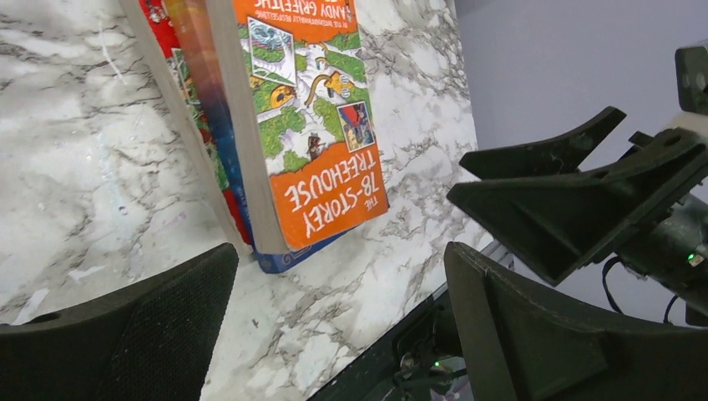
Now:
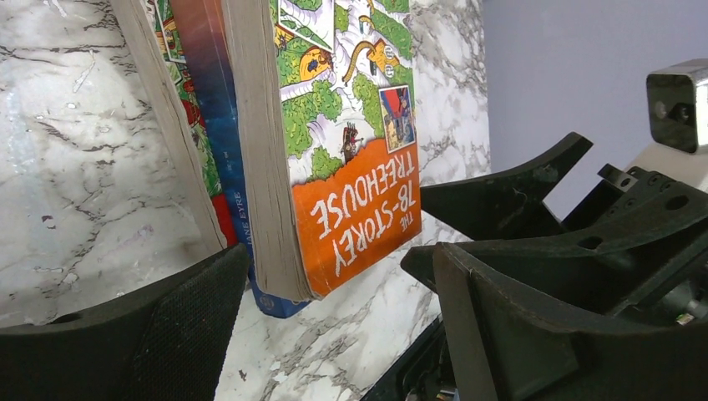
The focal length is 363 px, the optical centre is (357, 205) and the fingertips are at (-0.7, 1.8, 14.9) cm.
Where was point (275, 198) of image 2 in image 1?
[260, 186]
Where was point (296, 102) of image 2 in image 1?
[269, 122]
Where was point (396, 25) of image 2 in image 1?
[349, 58]
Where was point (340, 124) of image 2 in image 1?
[305, 134]
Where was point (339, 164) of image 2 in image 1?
[306, 162]
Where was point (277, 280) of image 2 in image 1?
[268, 241]
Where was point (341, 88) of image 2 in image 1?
[304, 110]
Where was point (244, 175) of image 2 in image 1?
[241, 174]
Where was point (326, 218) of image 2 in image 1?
[297, 198]
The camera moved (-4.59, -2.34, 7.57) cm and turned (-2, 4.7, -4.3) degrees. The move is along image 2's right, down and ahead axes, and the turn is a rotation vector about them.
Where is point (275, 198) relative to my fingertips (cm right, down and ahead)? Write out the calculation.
In image 1: (260, 186)
Lens distortion: small
Without the rotation = (260, 186) rotated by (2, -4.7, 4.3) degrees = (229, 164)
Parallax in x = 229 - 275 = -46 px
Pixels from centre = 229 - 357 = -128 px
Depth = (focal length · move right - pixels from centre · move ahead) / parallax = (363 · (-4.59) - (-128) · 7.57) / (-46) = (-1666.17 - (-968.96)) / (-46) = -697.21 / (-46) = 15.2 cm
Right of the camera = (x - centre x) · depth / focal length = (275 - 357) · 15.2 / 363 = -3.4 cm
Down from the camera = (y - centre y) · depth / focal length = (198 - 205) · 15.2 / 363 = -0.3 cm
From the fingertips = (right, down, depth) - fingertips = (-3.4, -0.3, 15.2) - (-0.7, 1.8, 14.9) = (-2.7, -2.1, 0.3) cm
Would closing now pinch that exact spot? no
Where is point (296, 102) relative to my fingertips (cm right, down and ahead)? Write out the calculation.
In image 1: (269, 122)
Lens distortion: small
Without the rotation = (269, 122) rotated by (2, -4.7, 4.3) degrees = (243, 99)
Parallax in x = 243 - 296 = -53 px
Pixels from centre = 243 - 357 = -114 px
Depth = (focal length · move right - pixels from centre · move ahead) / parallax = (363 · (-4.59) - (-114) · 7.57) / (-53) = (-1666.17 - (-862.98)) / (-53) = -803.19 / (-53) = 15.2 cm
Right of the camera = (x - centre x) · depth / focal length = (296 - 357) · 15.2 / 363 = -2.6 cm
Down from the camera = (y - centre y) · depth / focal length = (102 - 205) · 15.2 / 363 = -4.3 cm
From the fingertips = (right, down, depth) - fingertips = (-2.6, -4.3, 15.2) - (-0.7, 1.8, 14.9) = (-1.9, -6.1, 0.3) cm
Would closing now pinch that exact spot? no
